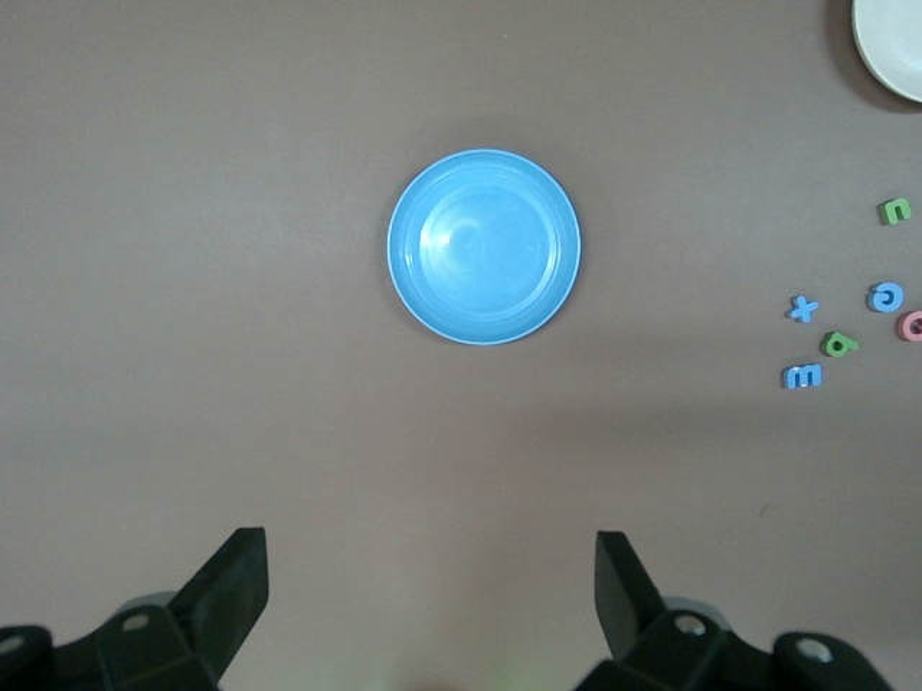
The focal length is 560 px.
**Question:** What's the blue plate at (484, 245)'s width (cm)? A rough figure will do. Digits only.
**Answer:** 20

**Question:** How much is the distance from the cream-beige plate at (893, 43) to the blue plate at (484, 245) (cm)? A rough figure will do. Digits only.
**Answer:** 46

